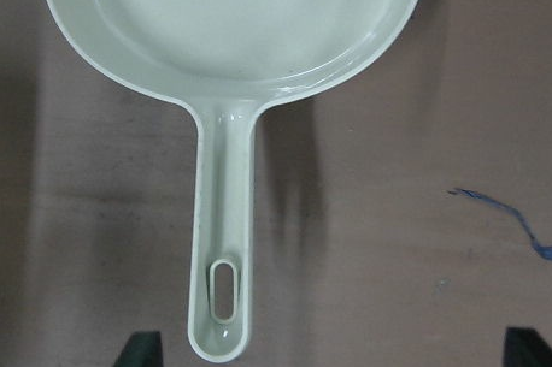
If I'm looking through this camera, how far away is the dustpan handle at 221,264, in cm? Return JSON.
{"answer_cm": 29.3}
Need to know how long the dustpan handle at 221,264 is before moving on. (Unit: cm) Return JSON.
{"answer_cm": 12.8}
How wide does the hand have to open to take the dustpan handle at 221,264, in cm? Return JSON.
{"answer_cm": 2.9}
